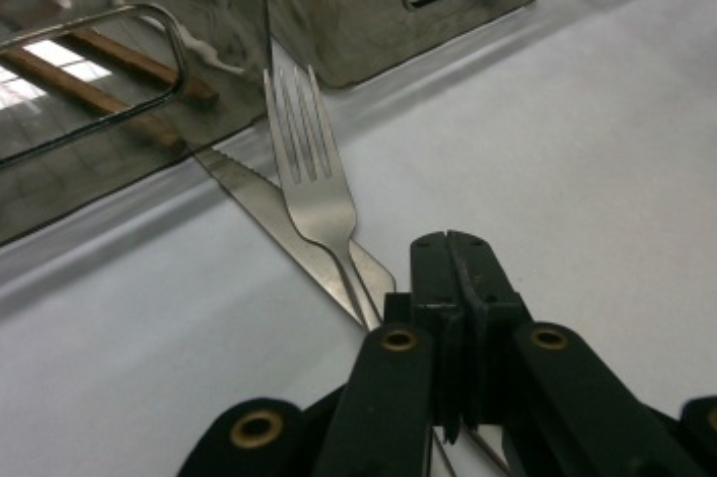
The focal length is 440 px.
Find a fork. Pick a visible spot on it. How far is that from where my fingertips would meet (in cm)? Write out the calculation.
Where the fingertips would meet: at (447, 266), depth ≈ 11.4 cm
Fork: at (319, 199), depth ≈ 16.2 cm
Forward = object depth - fingertip depth = 16.2 - 11.4 = 4.8 cm
Right of the fingertips ≈ -4.3 cm
Down from the fingertips ≈ -2.1 cm
Distance = √(forward² + right² + down²) = √(4.8² + (-4.3)² + (-2.1)²) = 6.8 cm
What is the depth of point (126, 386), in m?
0.125
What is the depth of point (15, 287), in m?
0.132
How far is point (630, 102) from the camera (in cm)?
22.5
